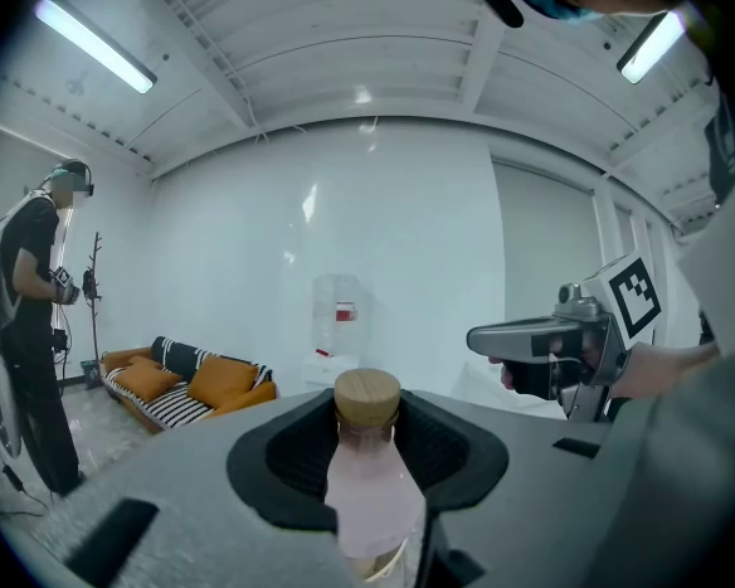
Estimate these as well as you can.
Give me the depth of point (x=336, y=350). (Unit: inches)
Roughly 41 in from the viewpoint.
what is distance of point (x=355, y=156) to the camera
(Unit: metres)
1.34 m or so.
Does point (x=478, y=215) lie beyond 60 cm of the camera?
yes
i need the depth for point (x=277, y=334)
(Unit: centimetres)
It's roughly 132 cm from the lens.
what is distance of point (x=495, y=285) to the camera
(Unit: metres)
Roughly 1.19 m from the viewpoint.
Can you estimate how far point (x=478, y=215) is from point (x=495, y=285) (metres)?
Somewhere around 0.52 m.
